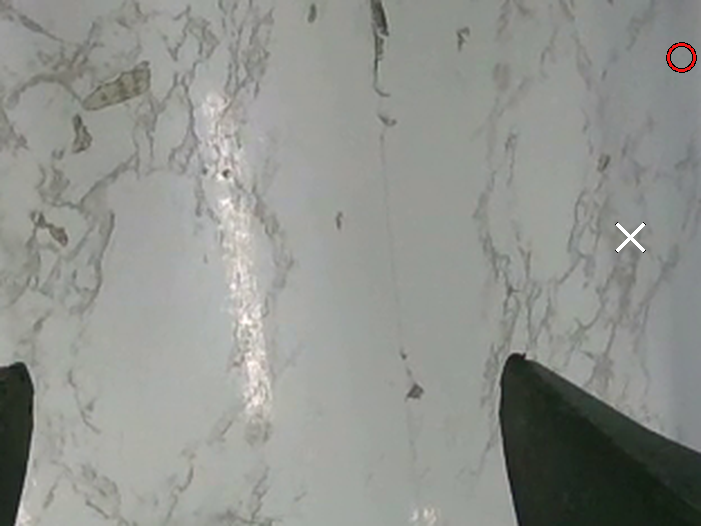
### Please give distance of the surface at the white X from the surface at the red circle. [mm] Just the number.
109

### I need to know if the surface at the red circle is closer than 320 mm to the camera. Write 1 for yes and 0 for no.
0

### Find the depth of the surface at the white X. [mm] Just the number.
496

